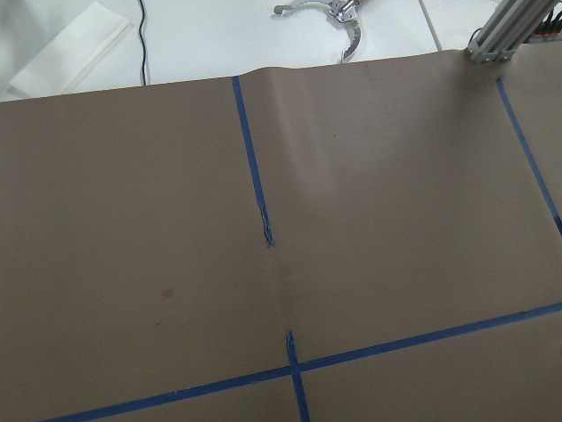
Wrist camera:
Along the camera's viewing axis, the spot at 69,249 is 49.2 cm out.
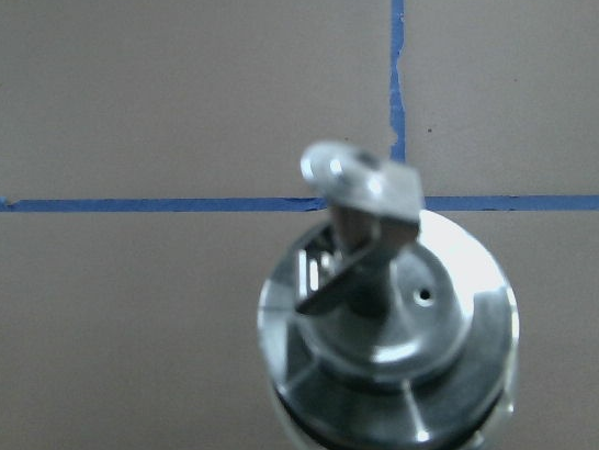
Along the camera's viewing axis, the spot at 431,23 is 38.5 cm out.
